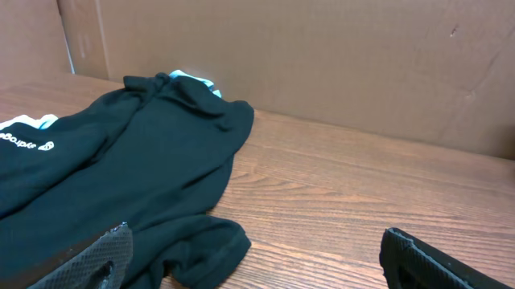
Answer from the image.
Fingertips to the small white logo seen at (x=13, y=140), what's the distance, in cm? Roughly is fine. Reply in plain English. -> The separation between the fingertips and the small white logo seen at (x=13, y=140) measures 41 centimeters.
